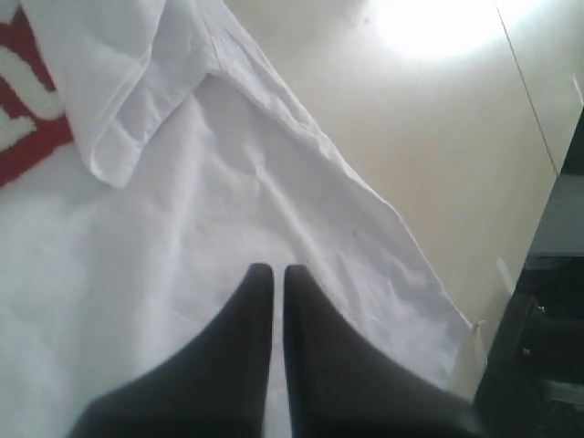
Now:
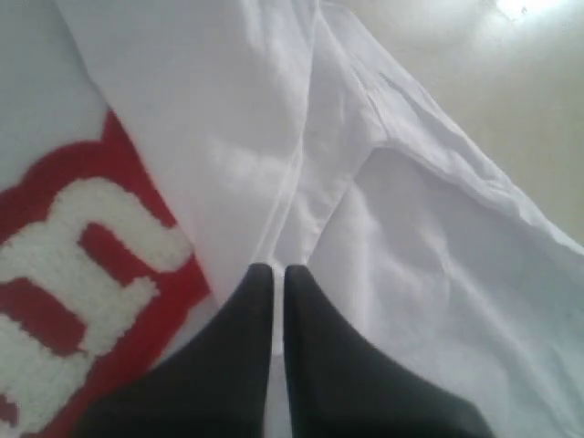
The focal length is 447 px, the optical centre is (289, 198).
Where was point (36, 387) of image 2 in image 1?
out of view
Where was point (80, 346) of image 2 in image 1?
out of view
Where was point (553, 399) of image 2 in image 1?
[329, 282]
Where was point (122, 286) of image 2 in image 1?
[10, 118]
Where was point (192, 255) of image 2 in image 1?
[63, 112]
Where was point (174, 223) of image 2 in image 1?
[54, 89]
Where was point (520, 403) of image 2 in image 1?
hidden
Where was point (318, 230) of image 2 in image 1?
[159, 118]
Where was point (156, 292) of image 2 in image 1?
[34, 128]
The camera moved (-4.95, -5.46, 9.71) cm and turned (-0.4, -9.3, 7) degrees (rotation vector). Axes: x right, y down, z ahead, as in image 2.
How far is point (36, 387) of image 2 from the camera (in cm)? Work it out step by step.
Same point in image 1: out of view, so can't triangulate
Depth ≈ 12.8 cm
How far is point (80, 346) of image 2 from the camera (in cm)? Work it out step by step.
Same point in image 1: out of view, so can't triangulate
Depth ≈ 13.5 cm
